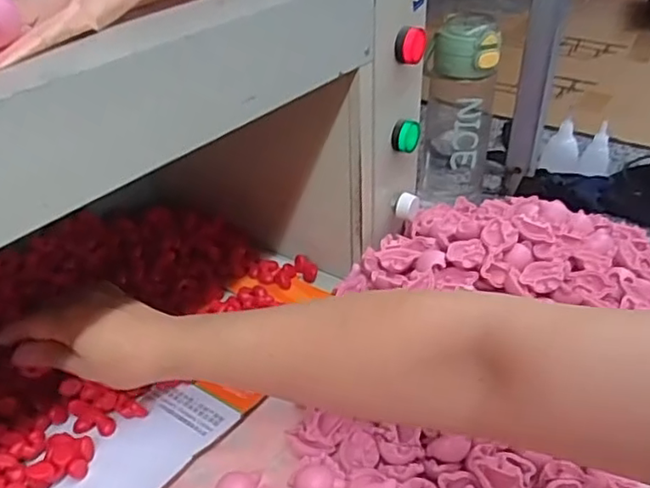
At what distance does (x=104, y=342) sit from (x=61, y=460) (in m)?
0.088

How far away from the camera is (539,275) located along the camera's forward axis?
0.481m

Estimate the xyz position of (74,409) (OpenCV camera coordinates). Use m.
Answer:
(-0.190, 0.126, 0.447)

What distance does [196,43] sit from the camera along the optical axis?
340mm

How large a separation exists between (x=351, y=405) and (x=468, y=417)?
7.4 cm

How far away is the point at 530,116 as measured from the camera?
27.33 inches

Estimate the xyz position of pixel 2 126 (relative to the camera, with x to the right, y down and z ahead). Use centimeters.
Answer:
(-13.9, -5.0, 26.4)

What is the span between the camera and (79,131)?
29.5cm

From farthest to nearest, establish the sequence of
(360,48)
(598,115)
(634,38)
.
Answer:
(634,38) → (598,115) → (360,48)

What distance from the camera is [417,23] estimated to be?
0.521 meters

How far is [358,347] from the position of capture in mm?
349

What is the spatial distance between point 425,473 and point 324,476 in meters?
0.068

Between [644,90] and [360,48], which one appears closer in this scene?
[360,48]

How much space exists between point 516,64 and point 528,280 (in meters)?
0.737

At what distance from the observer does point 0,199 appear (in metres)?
0.269

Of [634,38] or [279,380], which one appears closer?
[279,380]

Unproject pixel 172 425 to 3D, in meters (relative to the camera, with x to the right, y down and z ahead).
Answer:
(-0.115, 0.137, 0.443)

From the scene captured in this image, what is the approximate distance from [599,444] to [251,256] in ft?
1.272

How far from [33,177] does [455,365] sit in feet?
0.755

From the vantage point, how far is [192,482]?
0.419 meters

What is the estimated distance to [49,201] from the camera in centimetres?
28.9

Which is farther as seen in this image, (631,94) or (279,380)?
(631,94)

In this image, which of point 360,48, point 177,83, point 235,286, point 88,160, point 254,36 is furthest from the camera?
point 235,286
